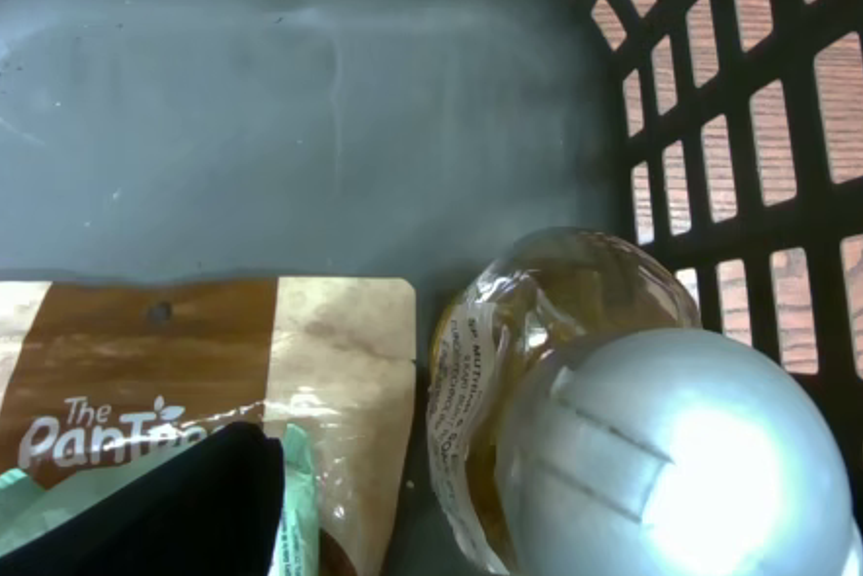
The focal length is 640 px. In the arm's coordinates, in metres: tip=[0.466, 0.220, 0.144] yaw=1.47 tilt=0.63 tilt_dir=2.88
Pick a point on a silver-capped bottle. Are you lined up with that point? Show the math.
Silver-capped bottle: pixel (631, 411)
Going straight down, the gripper lands at: (509, 460)
Offset right in the image ≈ 0.007 m
Offset up in the image ≈ 0.012 m
Image right, in the arm's axes = (cos(yaw), sin(yaw)) = (cos(1.47), sin(1.47)) = (0.101, 0.995)
Image up, in the arm's axes = (-sin(yaw), cos(yaw)) = (-0.995, 0.101)
Move = offset right × image right + offset up × image up = 0.007 × (0.101, 0.995) + 0.012 × (-0.995, 0.101) = (-0.011, 0.008) m
Goal = tip + move = (0.466, 0.220) + (-0.011, 0.008) = (0.455, 0.228) m
Distance to move = √((-0.011)² + 0.008²) = 0.014 m
Lined up (within 0.02 m)? 0.014 < 0.02, so yes
